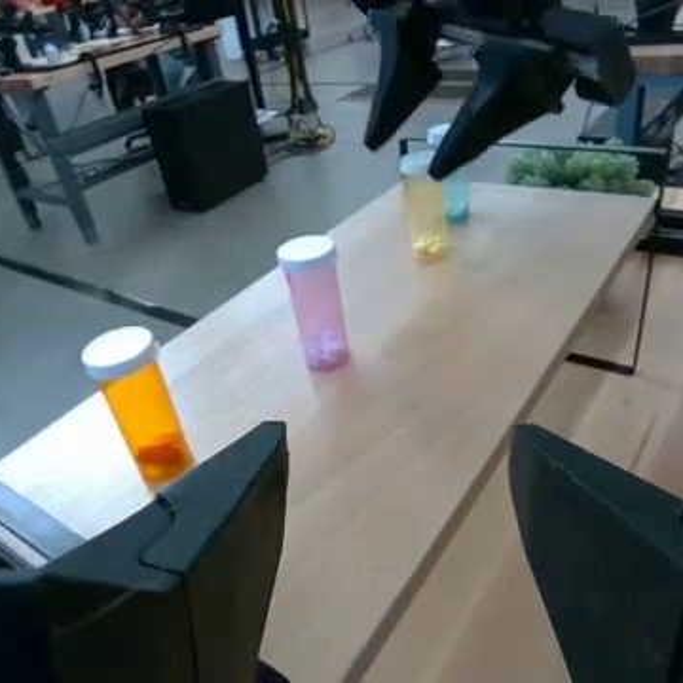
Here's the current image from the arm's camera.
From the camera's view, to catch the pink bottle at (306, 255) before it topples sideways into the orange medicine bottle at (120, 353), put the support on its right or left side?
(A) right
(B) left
B
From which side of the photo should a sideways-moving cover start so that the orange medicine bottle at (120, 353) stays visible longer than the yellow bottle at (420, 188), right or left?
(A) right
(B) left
A
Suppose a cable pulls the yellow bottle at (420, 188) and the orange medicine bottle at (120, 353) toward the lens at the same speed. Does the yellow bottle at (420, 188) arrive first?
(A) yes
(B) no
B
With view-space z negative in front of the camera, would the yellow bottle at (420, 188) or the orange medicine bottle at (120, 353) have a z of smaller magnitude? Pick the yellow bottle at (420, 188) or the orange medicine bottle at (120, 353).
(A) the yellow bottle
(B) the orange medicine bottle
B
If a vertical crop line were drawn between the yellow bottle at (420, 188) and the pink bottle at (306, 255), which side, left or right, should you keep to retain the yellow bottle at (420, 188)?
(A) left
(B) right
B
